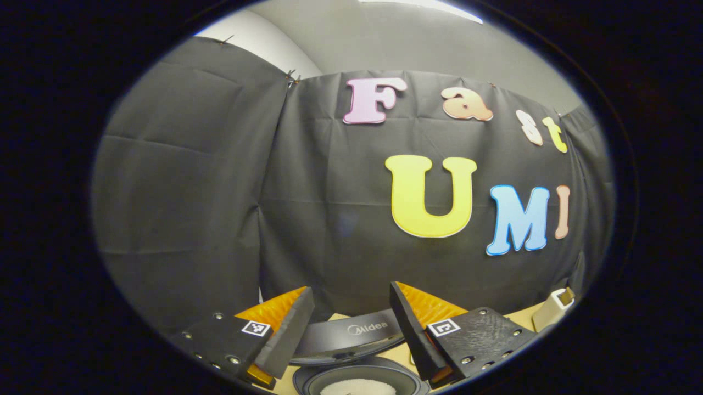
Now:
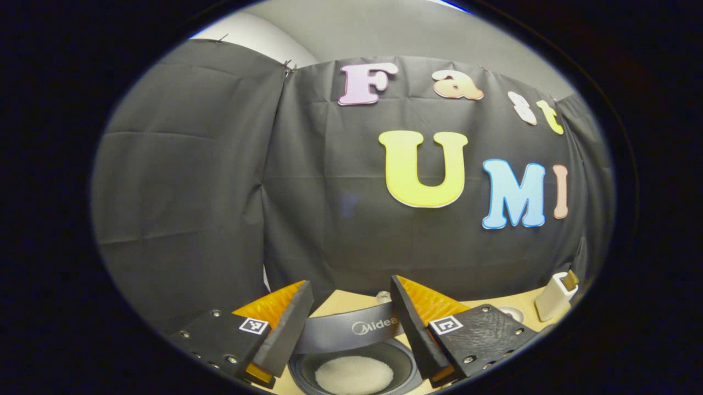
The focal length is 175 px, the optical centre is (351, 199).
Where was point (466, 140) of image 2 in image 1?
[475, 166]
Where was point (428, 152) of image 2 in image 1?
[436, 179]
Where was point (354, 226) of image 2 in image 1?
[356, 254]
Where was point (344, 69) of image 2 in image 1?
[350, 83]
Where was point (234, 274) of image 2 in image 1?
[229, 295]
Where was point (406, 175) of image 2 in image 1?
[413, 204]
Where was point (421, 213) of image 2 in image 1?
[426, 242]
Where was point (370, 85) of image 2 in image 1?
[377, 103]
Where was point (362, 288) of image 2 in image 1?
[360, 312]
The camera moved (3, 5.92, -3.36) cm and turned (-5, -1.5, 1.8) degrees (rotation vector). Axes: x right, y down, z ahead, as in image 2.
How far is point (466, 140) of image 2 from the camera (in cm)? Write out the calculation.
In image 1: (475, 166)
Lens distortion: too large to triangulate
Estimated depth: about 56.1 cm
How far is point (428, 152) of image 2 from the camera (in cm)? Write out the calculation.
In image 1: (436, 179)
Lens distortion: too large to triangulate
Estimated depth: about 62.2 cm
